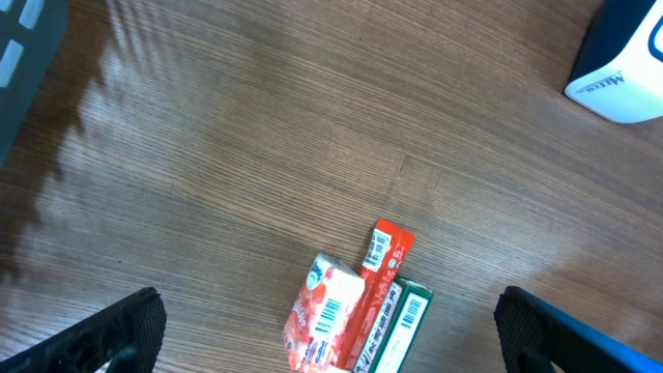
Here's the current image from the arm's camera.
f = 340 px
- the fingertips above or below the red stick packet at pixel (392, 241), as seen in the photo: below
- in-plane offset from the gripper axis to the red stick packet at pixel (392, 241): right 5.0 cm, down 9.3 cm
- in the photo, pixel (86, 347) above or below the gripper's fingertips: below
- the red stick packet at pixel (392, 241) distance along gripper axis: 16.2 cm
